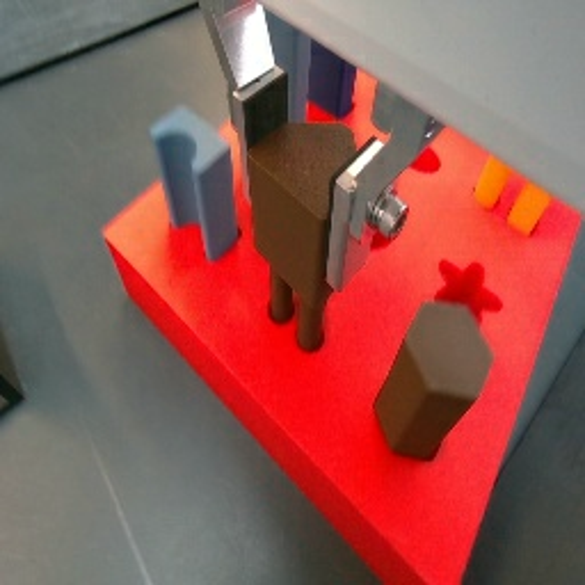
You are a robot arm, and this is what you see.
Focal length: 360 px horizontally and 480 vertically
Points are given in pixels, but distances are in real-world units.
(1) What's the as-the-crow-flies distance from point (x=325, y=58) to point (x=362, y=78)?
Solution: Approximately 0.068 metres.
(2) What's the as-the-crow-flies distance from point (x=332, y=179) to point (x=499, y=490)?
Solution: Approximately 0.167 metres.
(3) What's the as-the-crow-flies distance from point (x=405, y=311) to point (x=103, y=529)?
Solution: Approximately 0.184 metres.
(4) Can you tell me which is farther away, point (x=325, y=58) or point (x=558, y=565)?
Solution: Point (x=325, y=58) is farther.
